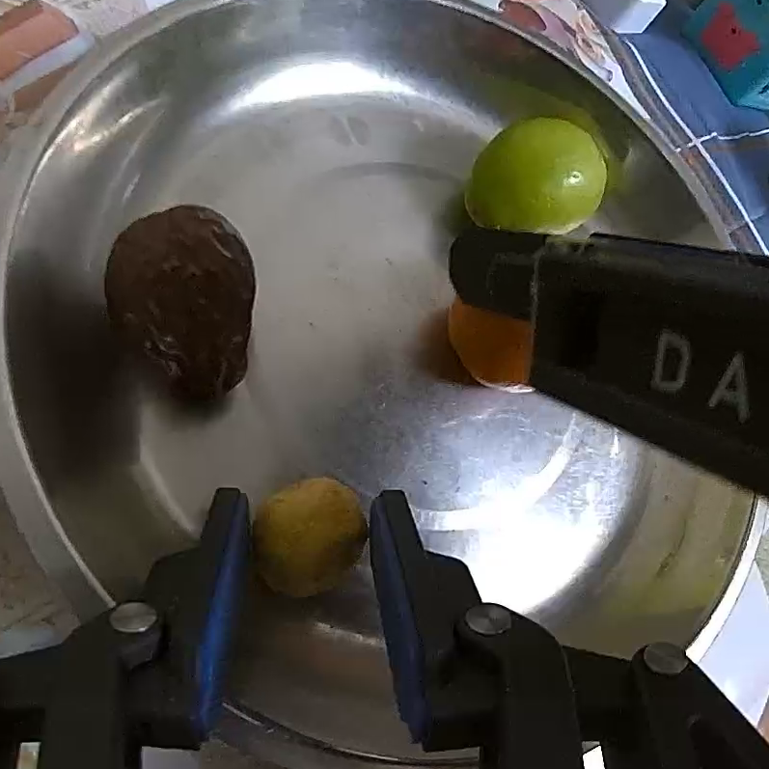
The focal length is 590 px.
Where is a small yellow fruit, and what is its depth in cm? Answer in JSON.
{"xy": [310, 537], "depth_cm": 11.5}
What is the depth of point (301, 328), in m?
0.158
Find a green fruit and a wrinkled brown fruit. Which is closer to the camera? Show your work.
Green fruit: pixel (536, 176), depth: about 16.1 cm
Wrinkled brown fruit: pixel (179, 314), depth: about 12.4 cm
Compare the depths: 12.4 < 16.1
Answer: wrinkled brown fruit
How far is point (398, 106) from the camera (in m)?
0.193
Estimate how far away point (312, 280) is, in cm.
16.4
